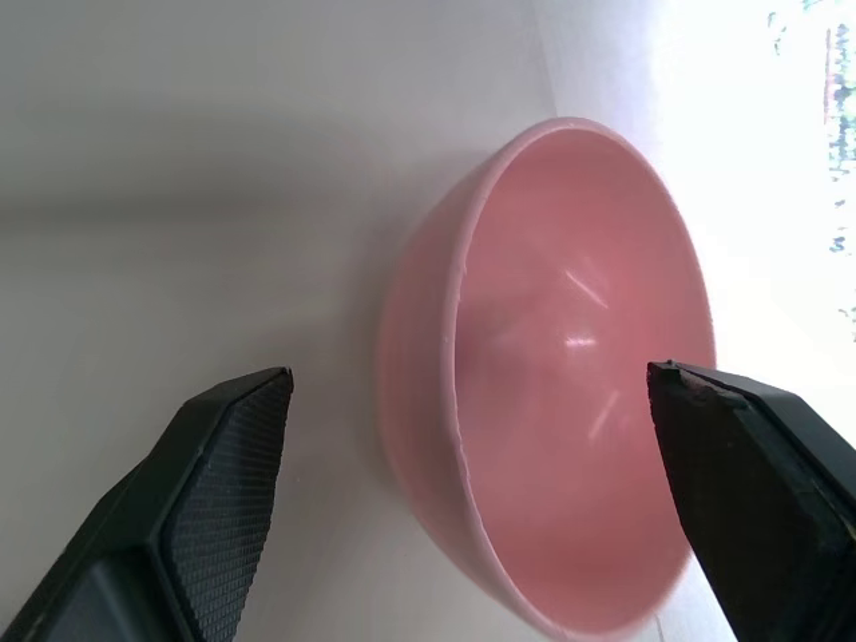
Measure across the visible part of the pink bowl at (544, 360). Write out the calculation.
Real size ~ 12.6 cm
Edge pixels: (512, 608), (577, 119)
Size in the image = sqrt((577 - 512)**2 + (608 - 119)**2) = 493 px
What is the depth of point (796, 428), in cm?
6.6
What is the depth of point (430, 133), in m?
0.191
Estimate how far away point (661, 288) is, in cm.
20.0
